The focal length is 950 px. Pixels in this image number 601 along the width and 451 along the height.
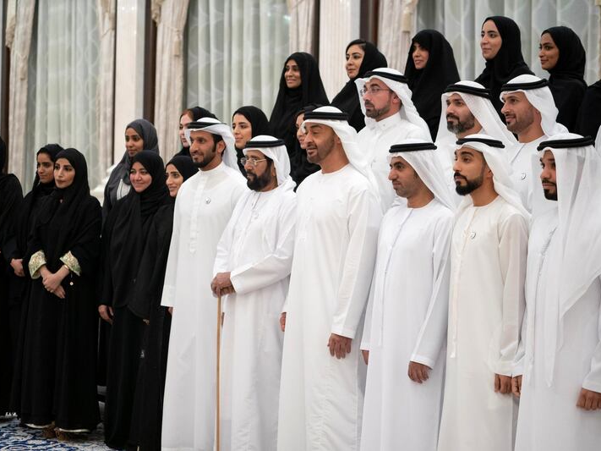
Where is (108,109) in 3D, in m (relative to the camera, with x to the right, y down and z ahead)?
(-1.97, -1.19, 9.75)

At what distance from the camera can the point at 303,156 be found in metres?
5.70

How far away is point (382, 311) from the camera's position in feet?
13.8

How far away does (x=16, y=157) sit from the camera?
10922 mm

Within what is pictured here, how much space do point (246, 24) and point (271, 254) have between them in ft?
14.9

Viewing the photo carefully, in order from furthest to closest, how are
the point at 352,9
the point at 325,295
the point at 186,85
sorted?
the point at 186,85 → the point at 352,9 → the point at 325,295

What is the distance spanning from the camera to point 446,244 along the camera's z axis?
4.09m

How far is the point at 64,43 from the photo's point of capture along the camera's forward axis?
34.9 feet

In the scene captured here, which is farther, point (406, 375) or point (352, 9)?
point (352, 9)

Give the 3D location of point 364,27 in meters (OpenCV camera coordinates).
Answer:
(0.52, -1.59, 7.65)

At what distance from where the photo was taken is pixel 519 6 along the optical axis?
22.3ft

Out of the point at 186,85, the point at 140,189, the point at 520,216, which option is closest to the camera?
the point at 520,216

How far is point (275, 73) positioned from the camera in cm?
873

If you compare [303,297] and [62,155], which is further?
[62,155]

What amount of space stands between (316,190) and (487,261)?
1174 millimetres

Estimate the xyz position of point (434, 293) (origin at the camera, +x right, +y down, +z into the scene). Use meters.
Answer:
(0.57, 0.29, 4.03)

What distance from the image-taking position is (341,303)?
14.6ft

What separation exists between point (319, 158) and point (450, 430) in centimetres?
156

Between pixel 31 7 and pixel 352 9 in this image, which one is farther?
pixel 31 7

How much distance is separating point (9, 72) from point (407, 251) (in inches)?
323

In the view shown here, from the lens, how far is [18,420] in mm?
6613

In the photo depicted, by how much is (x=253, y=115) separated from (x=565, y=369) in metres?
2.83

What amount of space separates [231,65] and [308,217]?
4.70 m
